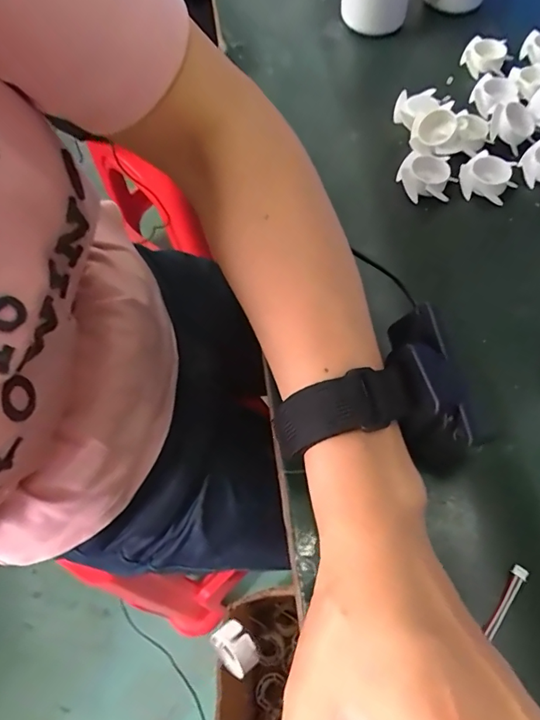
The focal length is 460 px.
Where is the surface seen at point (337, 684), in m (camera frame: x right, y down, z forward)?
(0.023, 0.111, 0.146)

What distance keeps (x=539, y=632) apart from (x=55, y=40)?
0.33 meters

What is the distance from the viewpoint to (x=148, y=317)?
423 mm

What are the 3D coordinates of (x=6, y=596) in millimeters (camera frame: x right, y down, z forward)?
(-490, 456, 917)

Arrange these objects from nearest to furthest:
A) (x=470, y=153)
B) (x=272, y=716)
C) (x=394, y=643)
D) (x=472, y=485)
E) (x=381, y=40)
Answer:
1. (x=394, y=643)
2. (x=472, y=485)
3. (x=470, y=153)
4. (x=381, y=40)
5. (x=272, y=716)

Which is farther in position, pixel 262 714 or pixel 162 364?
pixel 262 714

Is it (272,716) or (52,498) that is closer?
(52,498)

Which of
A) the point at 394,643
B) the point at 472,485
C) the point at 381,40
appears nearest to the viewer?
the point at 394,643

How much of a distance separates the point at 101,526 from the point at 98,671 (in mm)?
671

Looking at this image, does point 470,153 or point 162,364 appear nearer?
point 470,153

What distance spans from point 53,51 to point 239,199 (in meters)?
0.08

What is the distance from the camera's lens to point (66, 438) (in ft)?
1.18

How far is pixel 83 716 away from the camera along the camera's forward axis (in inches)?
32.57

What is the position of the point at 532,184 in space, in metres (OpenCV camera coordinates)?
(0.194, -0.127, 0.322)

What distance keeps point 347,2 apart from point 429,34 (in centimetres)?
9.8

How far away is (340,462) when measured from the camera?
181 mm

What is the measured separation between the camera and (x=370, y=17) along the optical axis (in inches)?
16.22

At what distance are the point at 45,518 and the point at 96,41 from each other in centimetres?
31.2

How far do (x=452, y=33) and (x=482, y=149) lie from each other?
191 mm

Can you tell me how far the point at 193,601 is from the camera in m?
0.75

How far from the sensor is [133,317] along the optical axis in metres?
0.41

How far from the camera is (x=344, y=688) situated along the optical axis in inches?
5.67

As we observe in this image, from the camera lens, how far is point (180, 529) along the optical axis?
1.432ft
